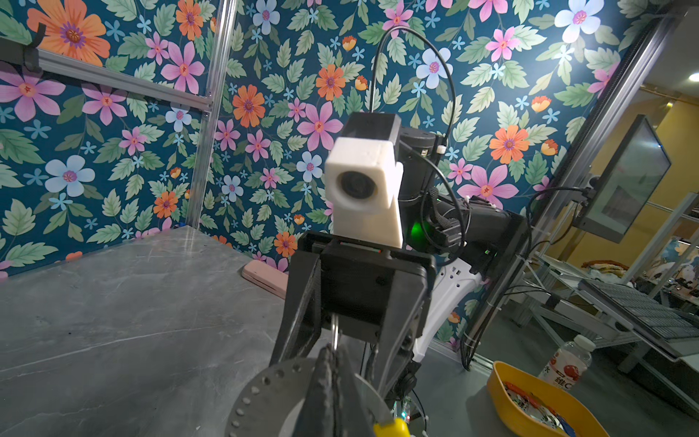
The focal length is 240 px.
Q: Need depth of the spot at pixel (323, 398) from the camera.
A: Approximately 2.7 in
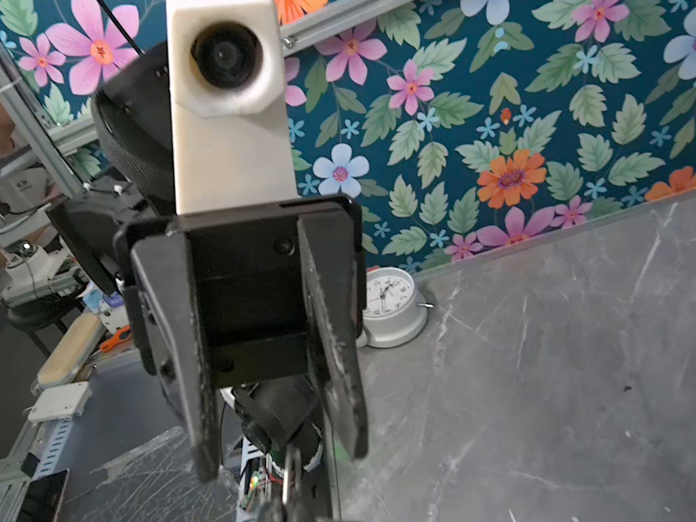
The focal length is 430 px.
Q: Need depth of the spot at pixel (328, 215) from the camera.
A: Approximately 6.5 in
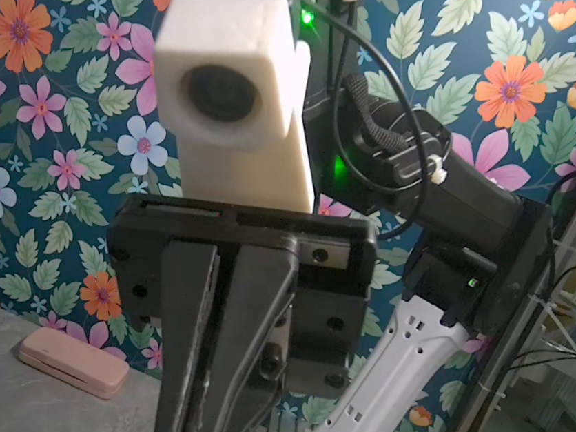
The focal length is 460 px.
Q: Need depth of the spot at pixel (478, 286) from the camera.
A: Approximately 18.3 in
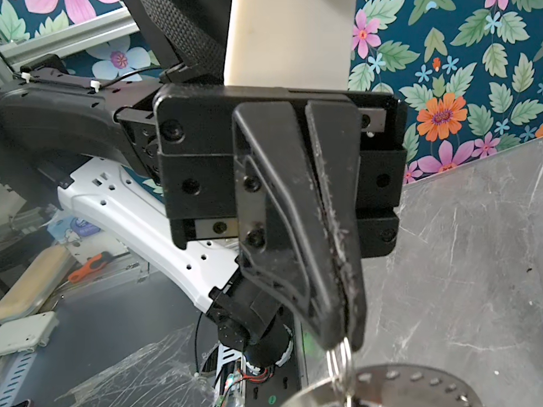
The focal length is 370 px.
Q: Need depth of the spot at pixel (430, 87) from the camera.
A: Approximately 25.9 in
